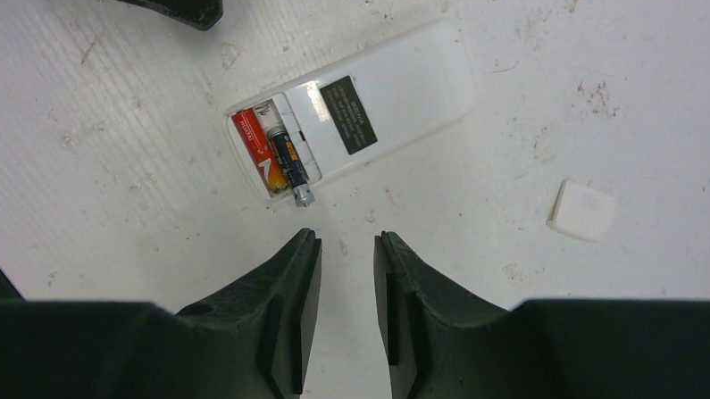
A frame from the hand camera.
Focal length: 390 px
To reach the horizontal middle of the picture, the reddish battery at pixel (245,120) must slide right.
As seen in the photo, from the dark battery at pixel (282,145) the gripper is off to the right.
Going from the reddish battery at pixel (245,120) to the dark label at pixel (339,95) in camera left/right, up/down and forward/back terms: 0.05 metres to the right, 0.01 metres up and 0.01 metres forward.
